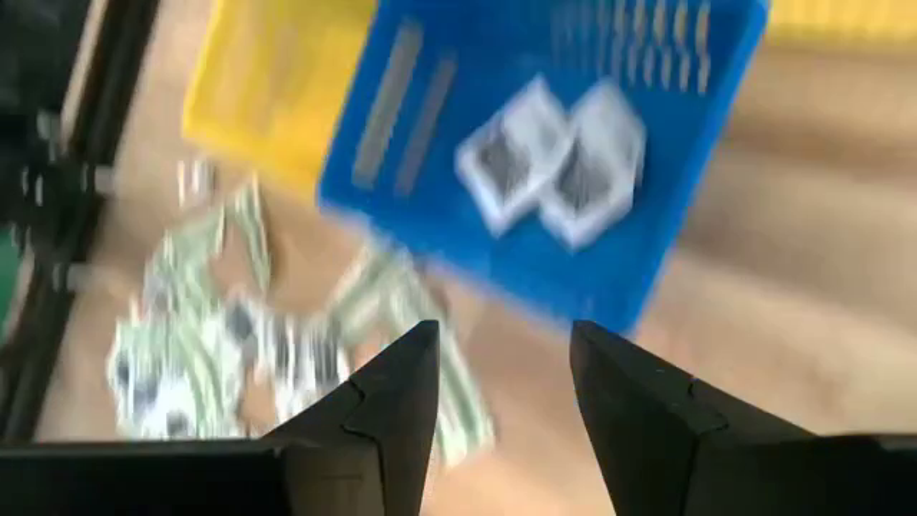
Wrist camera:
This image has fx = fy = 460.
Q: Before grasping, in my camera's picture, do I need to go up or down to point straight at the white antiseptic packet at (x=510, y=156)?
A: up
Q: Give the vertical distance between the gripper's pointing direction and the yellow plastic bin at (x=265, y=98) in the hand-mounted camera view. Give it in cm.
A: up: 4.7
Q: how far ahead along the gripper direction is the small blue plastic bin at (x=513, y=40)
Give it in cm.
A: 13.7
